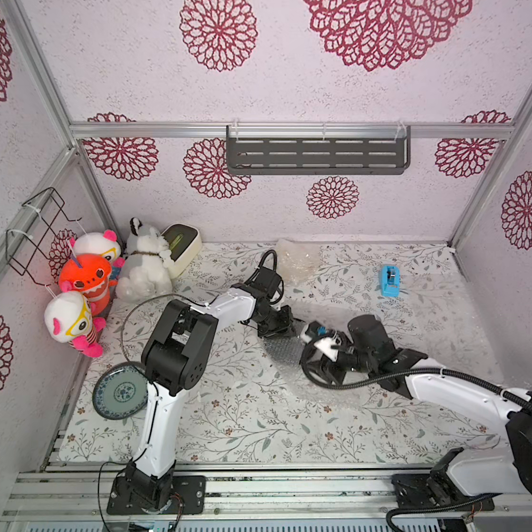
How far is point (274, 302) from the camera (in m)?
0.919
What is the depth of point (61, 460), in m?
0.807
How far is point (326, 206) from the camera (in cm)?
118.4
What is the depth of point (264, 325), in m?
0.888
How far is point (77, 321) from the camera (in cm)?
82.1
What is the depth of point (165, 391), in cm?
58.4
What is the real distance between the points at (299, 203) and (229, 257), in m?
0.296
